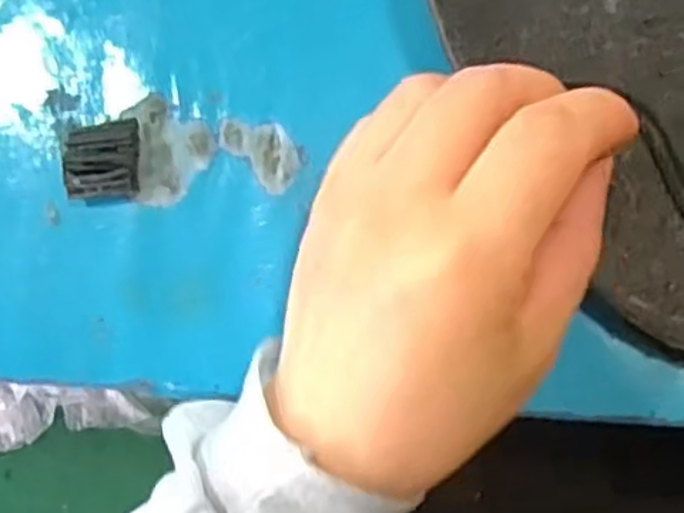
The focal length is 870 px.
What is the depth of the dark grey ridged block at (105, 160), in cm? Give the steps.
Edges: (101, 123), (100, 204)
Real size ≈ 2.8 cm
Apparent size = √((101 - 100)² + (204 - 123)²) = 81 px
Depth = focal length · real size / apparent size = 870 · 2.8 / 81 = 30.1 cm
